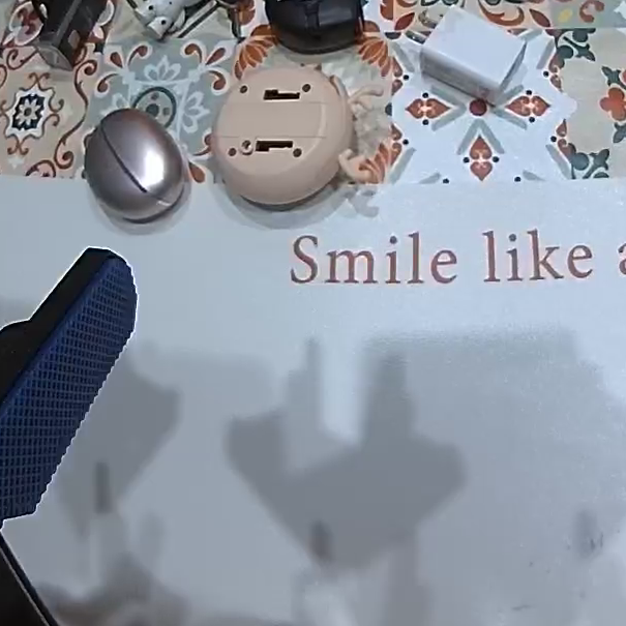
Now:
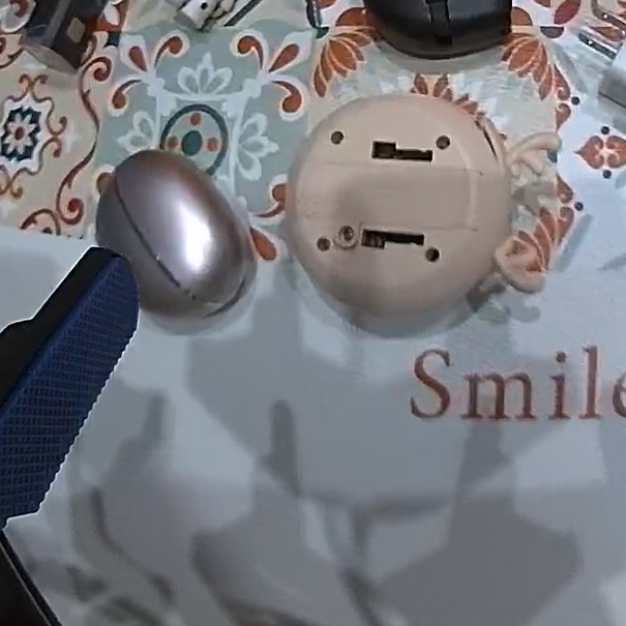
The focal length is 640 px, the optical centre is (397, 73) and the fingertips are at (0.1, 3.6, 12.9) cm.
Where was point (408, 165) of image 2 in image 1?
[285, 103]
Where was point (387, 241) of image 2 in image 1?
[271, 147]
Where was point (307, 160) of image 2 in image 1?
[225, 107]
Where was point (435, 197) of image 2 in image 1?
[300, 120]
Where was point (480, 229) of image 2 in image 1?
[328, 137]
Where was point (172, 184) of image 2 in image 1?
[138, 129]
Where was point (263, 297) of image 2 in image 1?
[195, 203]
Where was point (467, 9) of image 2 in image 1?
[331, 18]
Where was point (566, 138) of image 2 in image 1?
[397, 100]
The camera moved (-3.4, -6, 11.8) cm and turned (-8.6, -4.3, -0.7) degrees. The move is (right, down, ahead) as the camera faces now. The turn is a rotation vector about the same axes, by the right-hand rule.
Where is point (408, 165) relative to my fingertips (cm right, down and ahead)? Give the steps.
Same point in image 1: (285, 103)
Lens distortion: small
Without the rotation = (285, 103) rotated by (8.6, 4.3, 0.7) degrees = (334, 6)
Parallax in y = 6 − 165 = -159 px
Pixels from centre = 6 − 73 = -67 px
Depth = (focal length × move down − pixels from centre × move ahead) / parallax = (640 × (-6) − (-67) × 11.8) / (-159) = (-3840 − (-790.6)) / (-159) = -3049.4 / (-159) = 19.2 cm
Right of the camera = (x − centre x) × depth / focal length = (408 − 397) × 19.2 / 640 = 0.3 cm
Down from the camera = (y − centre y) × depth / focal length = (165 − 73) × 19.2 / 640 = 2.8 cm
Offset = (right, down, depth) − fingertips = (0.3, 2.8, 19.2) − (0.1, 3.6, 12.9) = (0.2, -0.8, 6.3) cm
Is that point where the fingertips would close? no
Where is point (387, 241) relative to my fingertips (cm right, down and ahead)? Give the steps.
Same point in image 1: (271, 147)
Lens distortion: small
Without the rotation = (271, 147) rotated by (8.6, 4.3, 0.7) degrees = (321, 49)
Parallax in y = 49 − 241 = -192 px
Pixels from centre = 49 − 73 = -24 px
Depth = (focal length × move down − pixels from centre × move ahead) / parallax = (640 × (-6) − (-24) × 11.8) / (-192) = (-3840 − (-283.2)) / (-192) = -3556.8 / (-192) = 18.5 cm
Right of the camera = (x − centre x) × depth / focal length = (387 − 397) × 18.5 / 640 = -0.3 cm
Down from the camera = (y − centre y) × depth / focal length = (241 − 73) × 18.5 / 640 = 4.9 cm
Offset = (right, down, depth) − fingertips = (-0.3, 4.9, 18.5) − (0.1, 3.6, 12.9) = (-0.4, 1.3, 5.6) cm
Is that point where the fingertips would close? no
